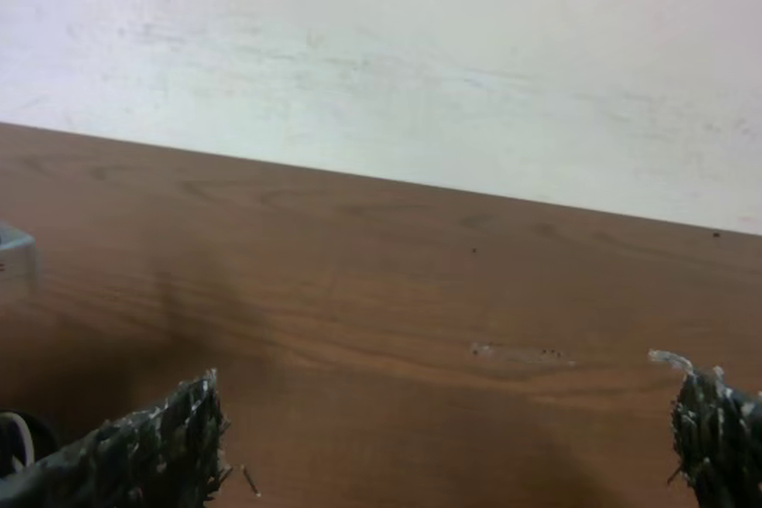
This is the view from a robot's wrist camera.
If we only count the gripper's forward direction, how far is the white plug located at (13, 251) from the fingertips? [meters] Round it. 0.09m ahead.
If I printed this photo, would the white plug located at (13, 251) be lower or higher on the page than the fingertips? The white plug located at (13, 251) is higher in the photo.
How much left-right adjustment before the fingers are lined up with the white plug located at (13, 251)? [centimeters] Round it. 17cm to the left, approximately.
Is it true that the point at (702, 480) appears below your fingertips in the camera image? Yes.
